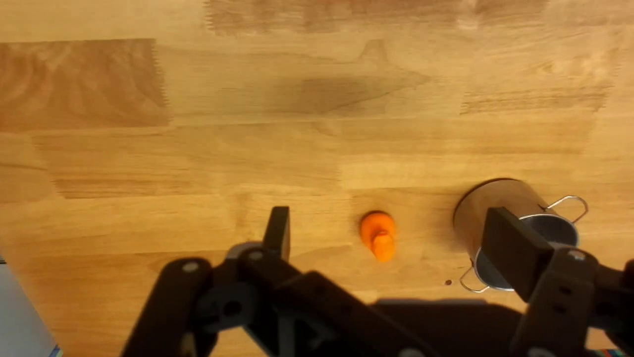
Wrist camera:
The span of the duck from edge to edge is 3.8 cm.
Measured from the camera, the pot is 35.1 cm away.
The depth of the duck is 37.3 cm.
